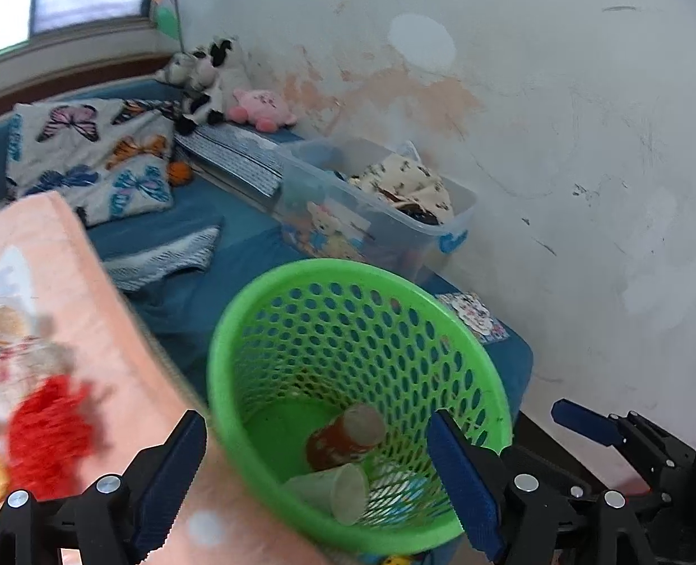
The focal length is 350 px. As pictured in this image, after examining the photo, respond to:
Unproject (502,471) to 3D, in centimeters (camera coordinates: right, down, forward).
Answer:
(4.2, 4.8, 7.4)

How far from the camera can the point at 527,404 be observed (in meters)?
0.910

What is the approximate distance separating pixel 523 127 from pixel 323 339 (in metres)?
0.670

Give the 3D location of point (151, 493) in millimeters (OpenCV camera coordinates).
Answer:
(-45, 48, 59)

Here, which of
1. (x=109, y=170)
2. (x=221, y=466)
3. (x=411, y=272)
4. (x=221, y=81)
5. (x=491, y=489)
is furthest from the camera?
(x=221, y=81)

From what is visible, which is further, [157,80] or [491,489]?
[157,80]

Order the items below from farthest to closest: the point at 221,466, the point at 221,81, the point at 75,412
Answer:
the point at 221,81 > the point at 221,466 > the point at 75,412

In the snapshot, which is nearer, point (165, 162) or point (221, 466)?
point (221, 466)

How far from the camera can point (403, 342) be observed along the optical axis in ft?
1.272

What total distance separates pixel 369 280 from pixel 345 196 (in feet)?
1.266

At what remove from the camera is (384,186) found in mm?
729

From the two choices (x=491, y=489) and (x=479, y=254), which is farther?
(x=479, y=254)

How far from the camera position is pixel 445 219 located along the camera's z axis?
2.363 feet

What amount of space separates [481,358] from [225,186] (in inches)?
38.69

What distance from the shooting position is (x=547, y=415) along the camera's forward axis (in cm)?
87.3

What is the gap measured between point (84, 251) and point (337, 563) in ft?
1.233

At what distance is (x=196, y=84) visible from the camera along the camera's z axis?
3.353 feet

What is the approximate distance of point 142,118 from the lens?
90.7cm

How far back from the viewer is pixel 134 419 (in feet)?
0.603

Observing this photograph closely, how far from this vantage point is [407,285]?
0.366 metres

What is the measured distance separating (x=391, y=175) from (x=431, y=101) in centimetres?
26.6

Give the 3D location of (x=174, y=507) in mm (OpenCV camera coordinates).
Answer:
(-46, 59, 69)

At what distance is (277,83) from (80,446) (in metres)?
1.208
